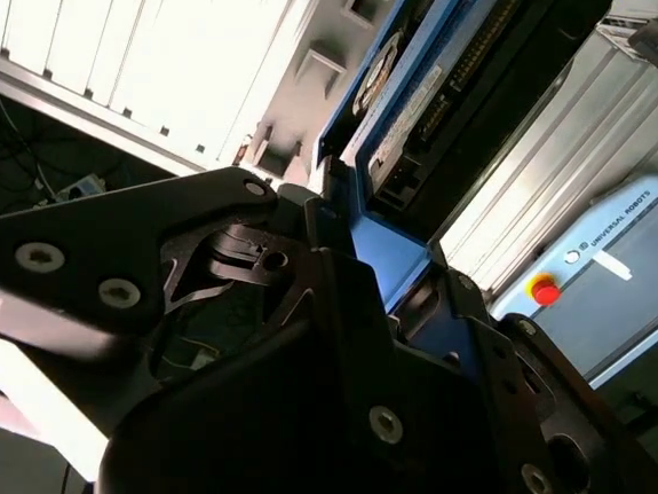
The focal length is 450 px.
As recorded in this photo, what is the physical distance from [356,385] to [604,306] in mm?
604

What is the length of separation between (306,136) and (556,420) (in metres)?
0.399

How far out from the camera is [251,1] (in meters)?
0.405

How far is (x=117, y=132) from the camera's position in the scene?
467 millimetres

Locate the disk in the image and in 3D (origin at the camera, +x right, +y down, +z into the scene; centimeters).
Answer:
[454,84], at (3.3, -4.3, 11.7)

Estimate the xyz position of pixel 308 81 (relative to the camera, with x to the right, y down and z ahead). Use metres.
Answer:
(-0.020, -0.161, 0.437)

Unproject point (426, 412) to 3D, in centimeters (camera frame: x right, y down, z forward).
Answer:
(1.7, 2.9, 8.1)

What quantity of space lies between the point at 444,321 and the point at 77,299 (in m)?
0.081

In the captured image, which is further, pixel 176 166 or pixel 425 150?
pixel 176 166

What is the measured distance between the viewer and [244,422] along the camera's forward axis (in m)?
0.065

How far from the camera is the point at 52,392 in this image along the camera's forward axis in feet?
0.205

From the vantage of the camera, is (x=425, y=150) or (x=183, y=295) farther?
(x=425, y=150)

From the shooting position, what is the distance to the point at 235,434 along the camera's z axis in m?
0.062

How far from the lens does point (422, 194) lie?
13.0 centimetres

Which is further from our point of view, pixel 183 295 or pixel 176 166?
pixel 176 166

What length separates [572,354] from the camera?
0.601 metres

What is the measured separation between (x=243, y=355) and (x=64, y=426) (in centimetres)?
2.7

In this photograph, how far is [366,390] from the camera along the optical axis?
70mm
